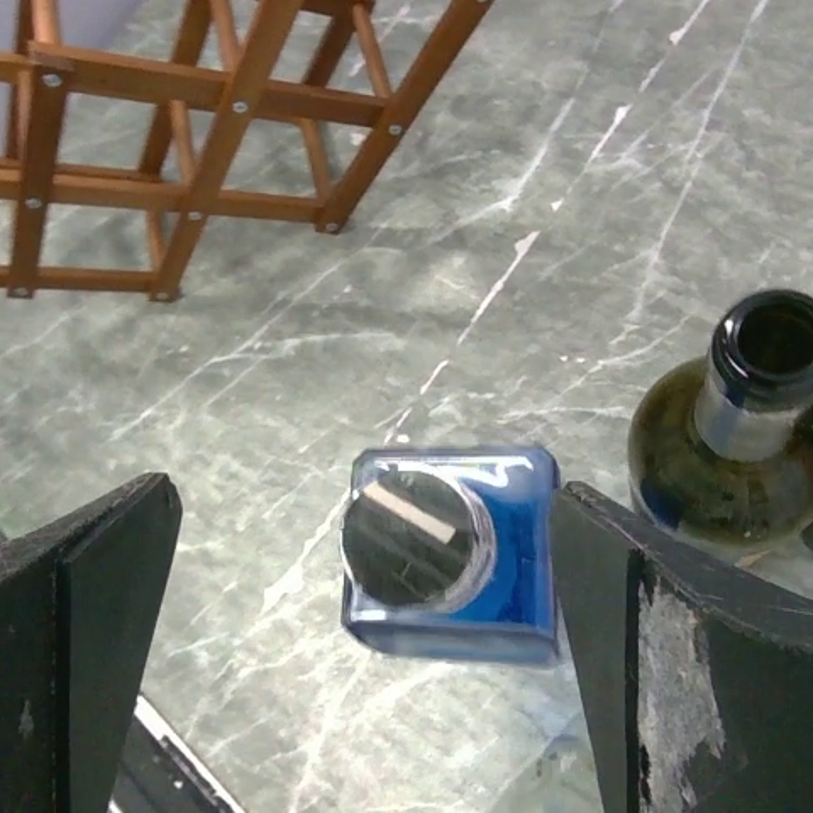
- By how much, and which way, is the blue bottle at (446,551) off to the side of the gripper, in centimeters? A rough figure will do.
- It comes to 2 cm to the right.
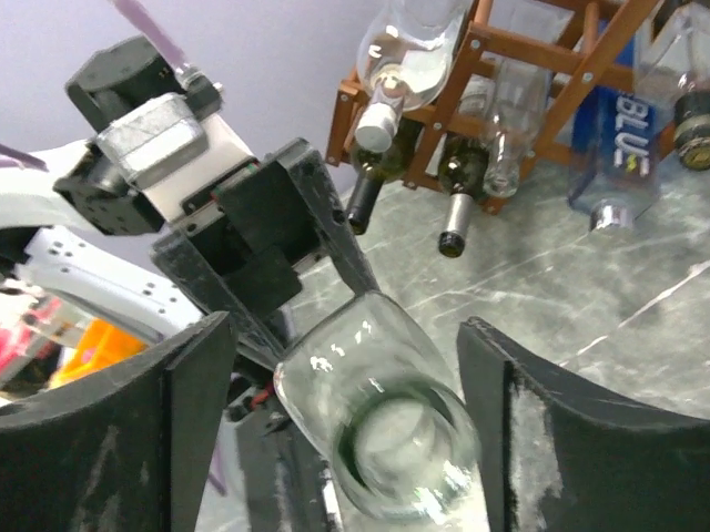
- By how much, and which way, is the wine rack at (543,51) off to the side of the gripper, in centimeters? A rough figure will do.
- It comes to 16 cm to the right.
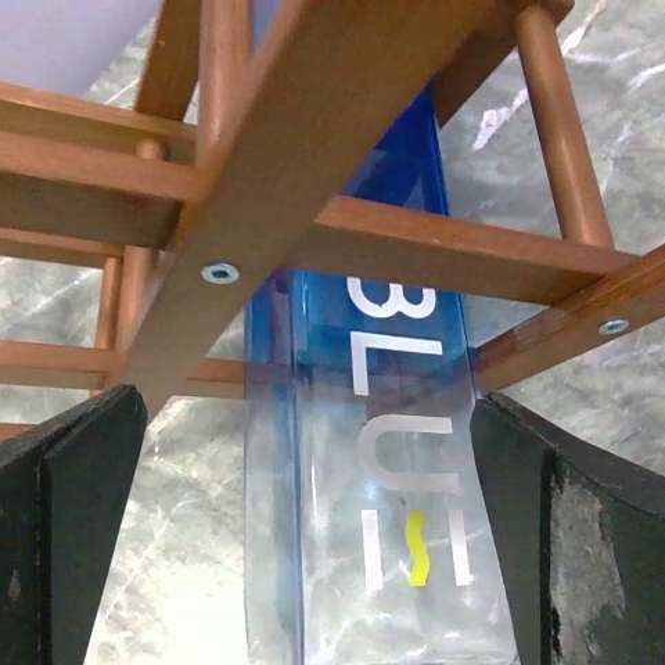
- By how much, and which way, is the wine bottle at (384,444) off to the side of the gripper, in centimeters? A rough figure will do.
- It comes to 2 cm to the right.
